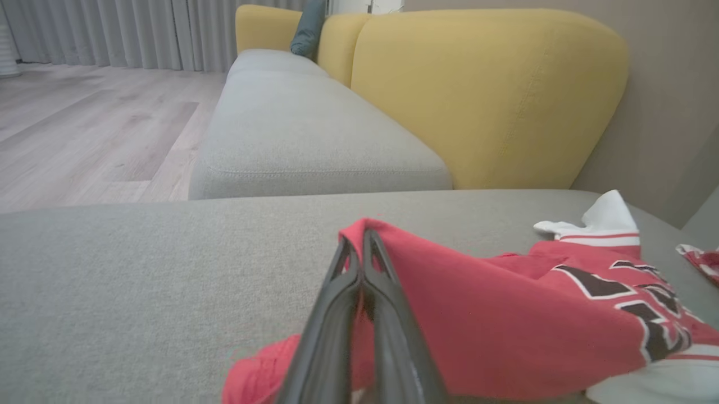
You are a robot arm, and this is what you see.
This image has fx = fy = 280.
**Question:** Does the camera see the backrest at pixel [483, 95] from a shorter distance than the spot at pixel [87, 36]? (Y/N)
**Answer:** Y

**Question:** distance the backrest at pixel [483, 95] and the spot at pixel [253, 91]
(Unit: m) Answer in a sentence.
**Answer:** The backrest at pixel [483, 95] and the spot at pixel [253, 91] are 0.691 m apart.

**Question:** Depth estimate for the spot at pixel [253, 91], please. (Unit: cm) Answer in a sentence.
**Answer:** The distance from the camera to the spot at pixel [253, 91] is 88.0 cm.

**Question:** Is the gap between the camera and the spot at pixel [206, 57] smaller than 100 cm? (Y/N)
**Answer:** N

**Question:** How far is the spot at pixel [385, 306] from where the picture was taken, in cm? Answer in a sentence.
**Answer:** Measured from the camera, the spot at pixel [385, 306] is 7.2 cm away.

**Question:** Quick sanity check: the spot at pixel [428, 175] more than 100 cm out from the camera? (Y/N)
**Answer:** N

